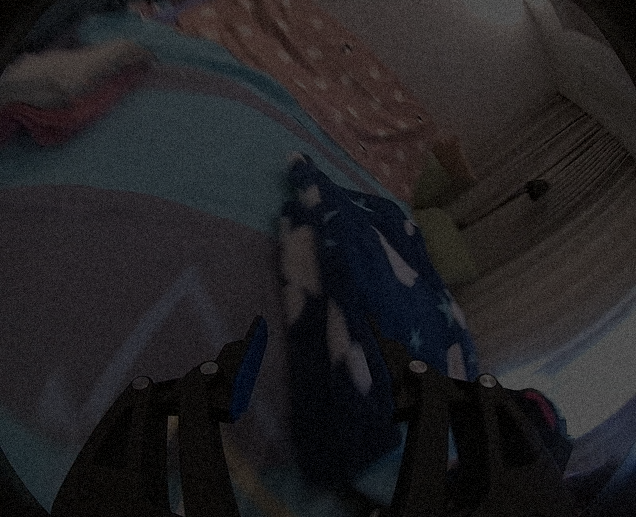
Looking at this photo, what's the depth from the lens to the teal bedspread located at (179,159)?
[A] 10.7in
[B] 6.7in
B
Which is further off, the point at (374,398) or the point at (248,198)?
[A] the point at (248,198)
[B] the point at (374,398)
A
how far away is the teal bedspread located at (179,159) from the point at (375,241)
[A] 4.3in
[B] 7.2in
B
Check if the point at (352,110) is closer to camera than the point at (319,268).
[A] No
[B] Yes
A
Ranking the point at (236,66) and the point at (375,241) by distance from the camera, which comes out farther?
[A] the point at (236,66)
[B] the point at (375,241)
A
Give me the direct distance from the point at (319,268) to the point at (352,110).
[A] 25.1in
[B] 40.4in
B
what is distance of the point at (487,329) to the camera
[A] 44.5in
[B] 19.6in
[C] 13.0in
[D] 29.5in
A
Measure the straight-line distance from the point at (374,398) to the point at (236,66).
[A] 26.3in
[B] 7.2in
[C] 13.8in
A
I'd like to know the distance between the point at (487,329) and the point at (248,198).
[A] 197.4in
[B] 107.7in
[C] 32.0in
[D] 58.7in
D
